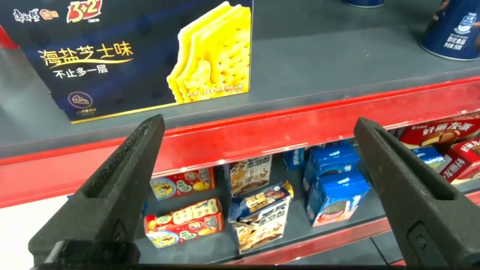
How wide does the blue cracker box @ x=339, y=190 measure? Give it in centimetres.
approximately 12.6 cm
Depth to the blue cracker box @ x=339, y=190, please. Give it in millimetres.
approximately 489 mm
